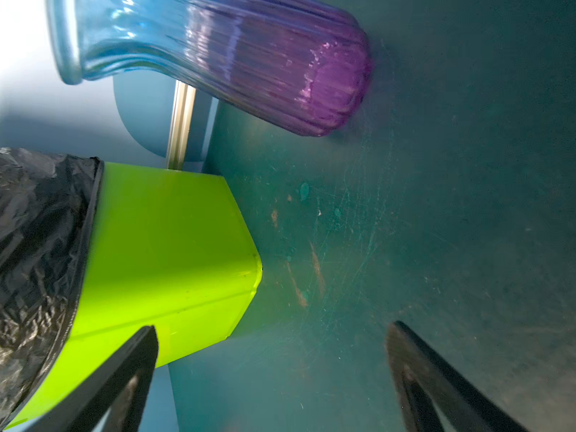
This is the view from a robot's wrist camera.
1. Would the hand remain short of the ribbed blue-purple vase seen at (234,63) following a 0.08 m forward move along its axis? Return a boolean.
True
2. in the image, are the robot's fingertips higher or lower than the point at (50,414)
Higher
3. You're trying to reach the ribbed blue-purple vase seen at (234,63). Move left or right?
Left
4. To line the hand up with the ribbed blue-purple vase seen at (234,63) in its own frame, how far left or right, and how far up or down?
Left by 0.018 m; up by 0.090 m
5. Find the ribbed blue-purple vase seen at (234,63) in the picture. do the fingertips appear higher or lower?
Lower
